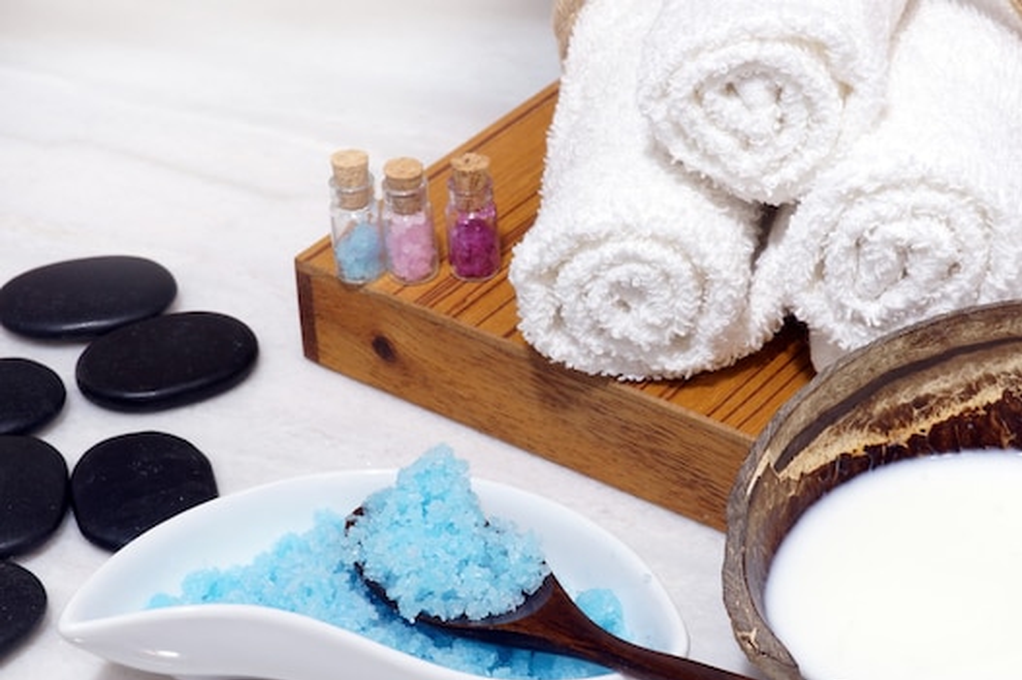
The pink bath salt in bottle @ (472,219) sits 32.6 inches from the camera.
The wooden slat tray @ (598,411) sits 31.4 inches from the camera.
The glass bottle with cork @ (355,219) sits 32.6 inches from the camera.
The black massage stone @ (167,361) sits 33.1 inches from the camera.
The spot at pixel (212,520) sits 29.7 inches from the camera.
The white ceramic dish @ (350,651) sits 27.7 inches from the camera.
